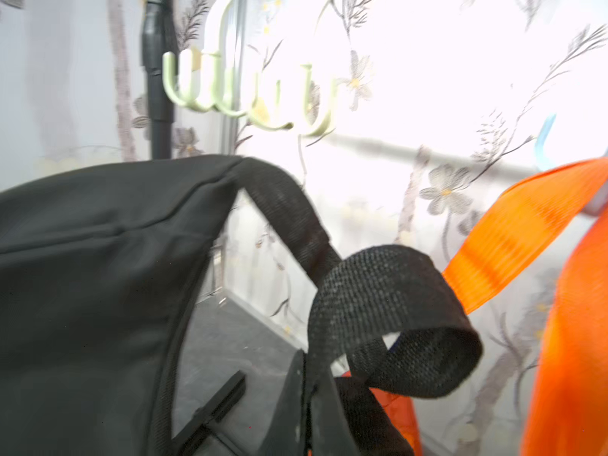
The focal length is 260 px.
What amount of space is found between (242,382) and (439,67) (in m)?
0.748

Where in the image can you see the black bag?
(53, 276)

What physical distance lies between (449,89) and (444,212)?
22.0 centimetres

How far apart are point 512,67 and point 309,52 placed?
41.3 cm

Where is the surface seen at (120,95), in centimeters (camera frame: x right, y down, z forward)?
(-39.1, -26.3, 54.0)

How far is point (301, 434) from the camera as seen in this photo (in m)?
0.068

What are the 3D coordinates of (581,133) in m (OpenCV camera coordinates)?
(0.436, -0.138, 0.396)

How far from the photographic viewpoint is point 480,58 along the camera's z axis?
44.3 centimetres

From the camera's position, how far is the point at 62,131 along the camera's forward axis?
1.598 feet

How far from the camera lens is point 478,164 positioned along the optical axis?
1.561ft

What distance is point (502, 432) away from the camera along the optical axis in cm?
53.7

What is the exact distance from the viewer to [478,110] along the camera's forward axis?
0.460 meters

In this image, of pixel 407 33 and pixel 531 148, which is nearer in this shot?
pixel 531 148

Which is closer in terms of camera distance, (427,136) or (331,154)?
(427,136)

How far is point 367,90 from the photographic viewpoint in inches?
21.84

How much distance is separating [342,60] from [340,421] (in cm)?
64.8

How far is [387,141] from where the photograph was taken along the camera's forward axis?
555mm

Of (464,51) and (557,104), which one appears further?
(464,51)
